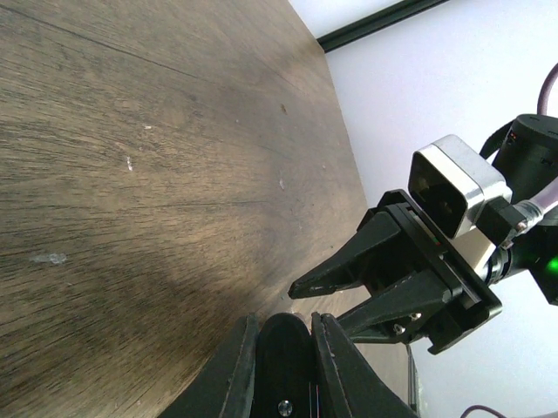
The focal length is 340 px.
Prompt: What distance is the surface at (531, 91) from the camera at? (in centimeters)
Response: 67.4 centimeters

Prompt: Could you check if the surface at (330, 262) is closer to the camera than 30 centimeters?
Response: Yes

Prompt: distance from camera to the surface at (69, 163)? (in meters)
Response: 0.109 meters

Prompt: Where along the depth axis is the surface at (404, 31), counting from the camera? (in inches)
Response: 29.1 inches

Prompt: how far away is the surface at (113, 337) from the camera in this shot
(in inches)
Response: 4.3 inches

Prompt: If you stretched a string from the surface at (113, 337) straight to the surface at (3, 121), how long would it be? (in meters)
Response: 0.071 meters

